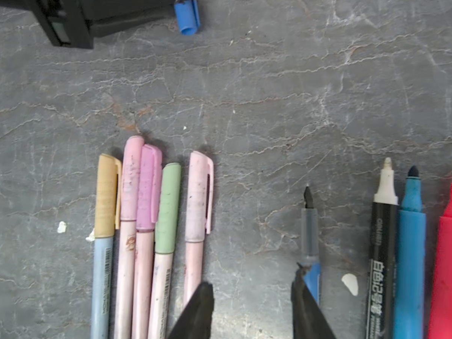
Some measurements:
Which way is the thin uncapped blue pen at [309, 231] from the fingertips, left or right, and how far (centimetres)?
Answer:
right 4.0cm
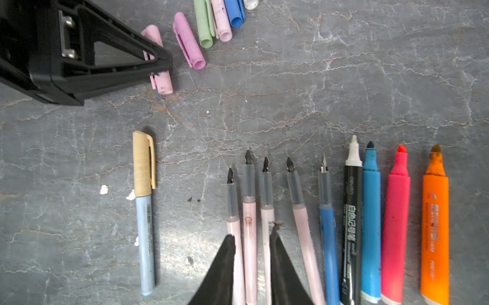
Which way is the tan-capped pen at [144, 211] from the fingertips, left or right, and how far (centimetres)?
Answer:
left 9.4cm
